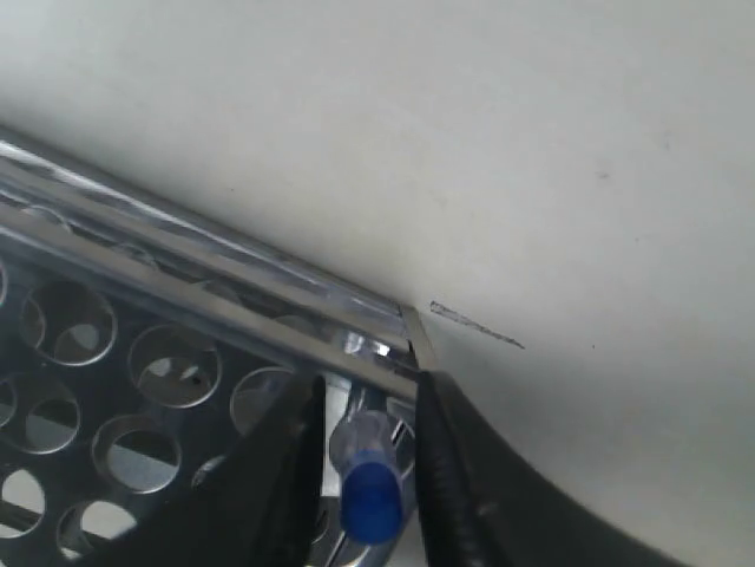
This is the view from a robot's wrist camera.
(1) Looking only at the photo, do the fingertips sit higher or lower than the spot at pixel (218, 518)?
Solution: The fingertips are higher in the photo.
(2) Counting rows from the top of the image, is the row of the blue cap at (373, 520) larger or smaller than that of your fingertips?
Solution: The row number is larger for the blue cap at (373, 520).
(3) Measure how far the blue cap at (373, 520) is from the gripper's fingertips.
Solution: About 2.7 centimetres from the blue cap at (373, 520).
